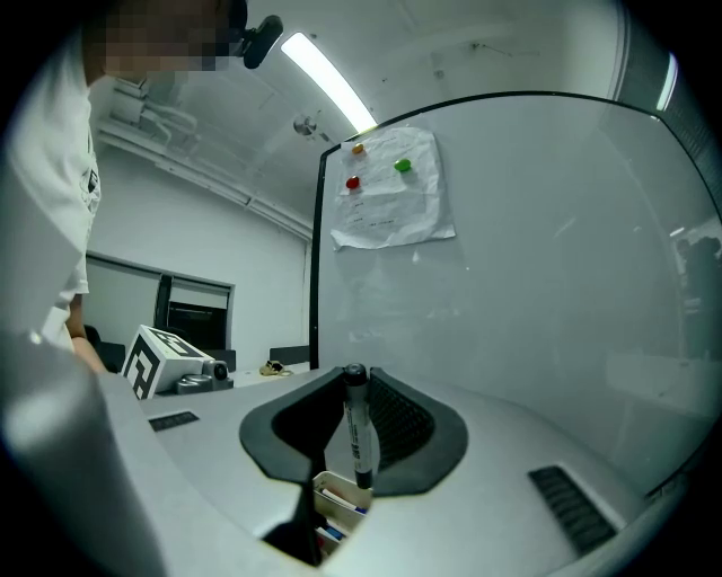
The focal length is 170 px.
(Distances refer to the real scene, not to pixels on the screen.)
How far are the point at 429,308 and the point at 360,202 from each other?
8.66 inches

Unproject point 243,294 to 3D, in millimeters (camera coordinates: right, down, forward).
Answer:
(-1508, 118, 1921)

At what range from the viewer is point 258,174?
7.026 feet

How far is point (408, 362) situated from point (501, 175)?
0.303 metres

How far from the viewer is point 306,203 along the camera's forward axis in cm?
292.0

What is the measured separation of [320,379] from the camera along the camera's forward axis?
0.291ft

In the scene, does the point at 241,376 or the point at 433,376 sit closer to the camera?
the point at 433,376

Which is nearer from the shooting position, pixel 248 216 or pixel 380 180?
pixel 380 180

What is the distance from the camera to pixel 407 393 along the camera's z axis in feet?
0.237

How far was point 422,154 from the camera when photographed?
0.817ft

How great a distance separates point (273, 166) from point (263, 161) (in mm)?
168

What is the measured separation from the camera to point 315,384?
82mm

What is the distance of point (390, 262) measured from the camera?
246 mm

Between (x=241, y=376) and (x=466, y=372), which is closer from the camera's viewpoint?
(x=466, y=372)

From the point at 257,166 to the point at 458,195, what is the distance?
2.964 m

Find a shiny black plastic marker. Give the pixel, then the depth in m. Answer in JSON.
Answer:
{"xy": [358, 434], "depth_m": 0.105}

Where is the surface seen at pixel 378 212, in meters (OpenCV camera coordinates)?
(0.029, -0.123, 0.272)

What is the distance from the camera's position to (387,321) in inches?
9.16
